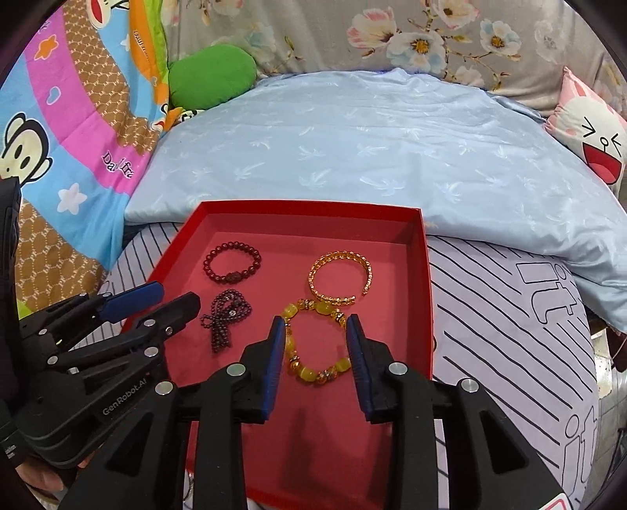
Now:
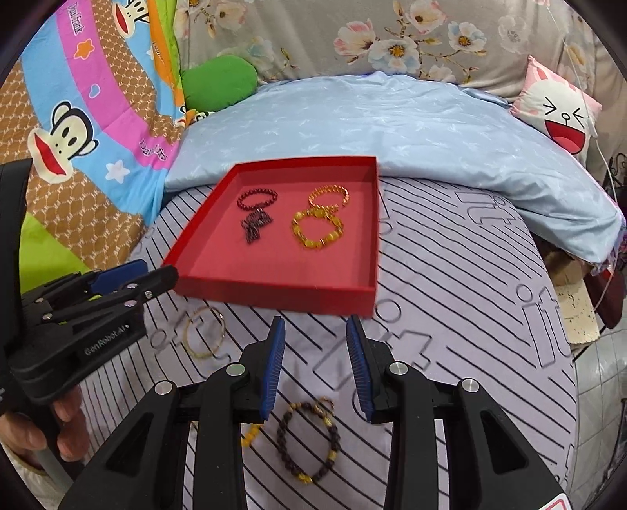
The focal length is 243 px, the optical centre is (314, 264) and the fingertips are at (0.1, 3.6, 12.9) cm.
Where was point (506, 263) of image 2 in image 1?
[564, 387]
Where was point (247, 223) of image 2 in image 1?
[211, 319]
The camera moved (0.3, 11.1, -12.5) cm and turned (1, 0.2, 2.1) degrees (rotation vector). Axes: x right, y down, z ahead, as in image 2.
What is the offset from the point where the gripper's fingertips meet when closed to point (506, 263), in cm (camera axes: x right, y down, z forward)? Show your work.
Same point in image 1: (564, 387)
Lens distortion: too large to triangulate
Depth by eye ≈ 23.4 cm
Right of the camera ≈ 24.0 cm
Down from the camera ≈ -0.1 cm
From the fingertips = (right, down, depth) − fingertips = (24.0, -0.1, 23.4) − (0.1, 3.6, 12.9) = (23.9, -3.7, 10.5) cm
Between the fingers? no
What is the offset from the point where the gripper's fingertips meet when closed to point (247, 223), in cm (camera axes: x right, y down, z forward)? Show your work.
Same point in image 1: (211, 319)
Lens distortion: small
Corrected for the turn = (211, 319) rotated by (-1, -0.2, -2.1) degrees = (212, 327)
Shift in y = 327 − 223 = 104 px
Pixels from centre = 327 − 264 = 63 px
Depth = (focal length × move down − pixels from centre × move ahead) / shift = (243 × 11.1 − 63 × (-12.5)) / 104 = (2697.3 − (-787.5)) / 104 = 3484.8 / 104 = 33.5 cm
Right of the camera ≈ -9.6 cm
Down from the camera ≈ -5.8 cm
From the fingertips = (right, down, depth) − fingertips = (-9.6, -5.8, 33.5) − (0.1, 3.6, 12.9) = (-9.7, -9.4, 20.6) cm
Between the fingers? no
